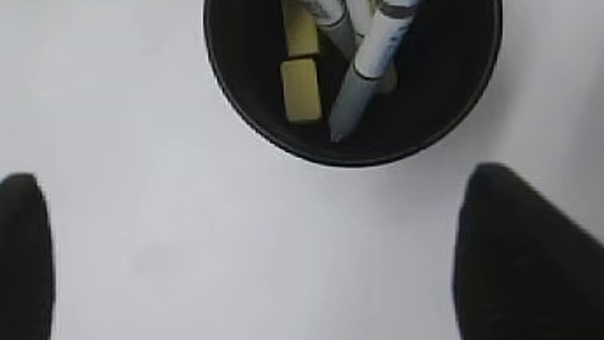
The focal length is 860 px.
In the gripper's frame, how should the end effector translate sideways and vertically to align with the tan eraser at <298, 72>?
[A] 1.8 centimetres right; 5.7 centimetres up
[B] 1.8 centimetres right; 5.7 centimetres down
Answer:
[B] 1.8 centimetres right; 5.7 centimetres down
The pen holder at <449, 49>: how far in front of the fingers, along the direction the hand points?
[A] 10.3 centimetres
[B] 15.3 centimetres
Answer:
[B] 15.3 centimetres
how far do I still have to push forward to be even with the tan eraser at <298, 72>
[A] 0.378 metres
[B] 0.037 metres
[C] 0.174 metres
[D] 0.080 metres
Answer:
[C] 0.174 metres
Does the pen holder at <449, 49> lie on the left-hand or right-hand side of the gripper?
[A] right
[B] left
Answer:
[A] right
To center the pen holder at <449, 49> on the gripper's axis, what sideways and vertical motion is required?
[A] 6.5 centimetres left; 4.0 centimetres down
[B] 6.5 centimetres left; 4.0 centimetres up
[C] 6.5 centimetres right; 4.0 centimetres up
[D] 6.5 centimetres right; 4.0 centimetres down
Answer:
[D] 6.5 centimetres right; 4.0 centimetres down
